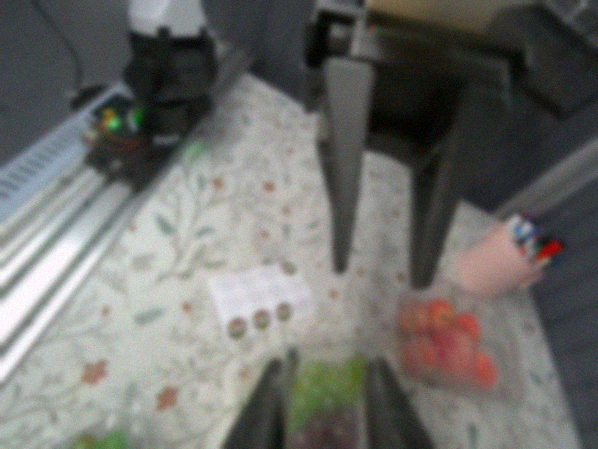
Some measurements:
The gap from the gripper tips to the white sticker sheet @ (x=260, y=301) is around 0.290 meters.
